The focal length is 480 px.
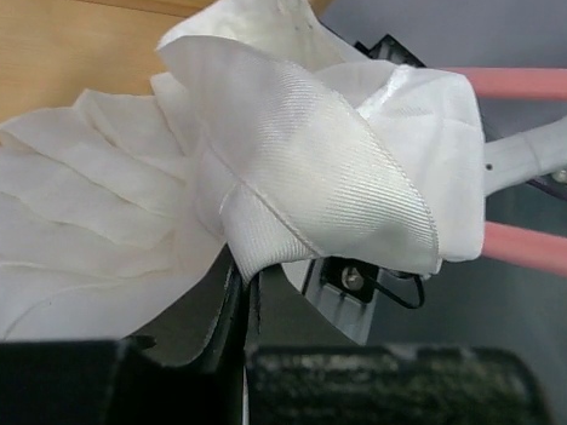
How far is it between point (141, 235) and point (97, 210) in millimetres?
42

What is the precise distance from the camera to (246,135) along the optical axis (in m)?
0.13

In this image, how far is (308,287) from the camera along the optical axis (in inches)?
20.96

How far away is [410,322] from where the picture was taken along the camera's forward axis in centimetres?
58.6

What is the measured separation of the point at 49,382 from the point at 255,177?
0.316ft

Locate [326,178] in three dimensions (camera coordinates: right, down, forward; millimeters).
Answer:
(11, -9, 122)

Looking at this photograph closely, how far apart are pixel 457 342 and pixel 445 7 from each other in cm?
45.1

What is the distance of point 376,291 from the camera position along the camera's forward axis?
0.57 meters

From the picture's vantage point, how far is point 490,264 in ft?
2.25

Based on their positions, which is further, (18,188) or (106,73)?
(106,73)

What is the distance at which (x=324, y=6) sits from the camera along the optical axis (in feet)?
1.29

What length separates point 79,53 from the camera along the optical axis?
1.570ft

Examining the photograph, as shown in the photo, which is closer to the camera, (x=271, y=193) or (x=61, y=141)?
(x=271, y=193)

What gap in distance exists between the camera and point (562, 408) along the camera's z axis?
666 millimetres

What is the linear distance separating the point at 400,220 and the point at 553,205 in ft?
2.64

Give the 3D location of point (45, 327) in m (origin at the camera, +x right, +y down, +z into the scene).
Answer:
(-0.165, 0.080, 0.326)

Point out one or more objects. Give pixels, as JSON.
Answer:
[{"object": "band", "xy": [309, 159]}]

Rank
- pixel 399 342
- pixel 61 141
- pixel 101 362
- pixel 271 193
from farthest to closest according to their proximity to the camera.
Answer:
pixel 399 342
pixel 61 141
pixel 271 193
pixel 101 362
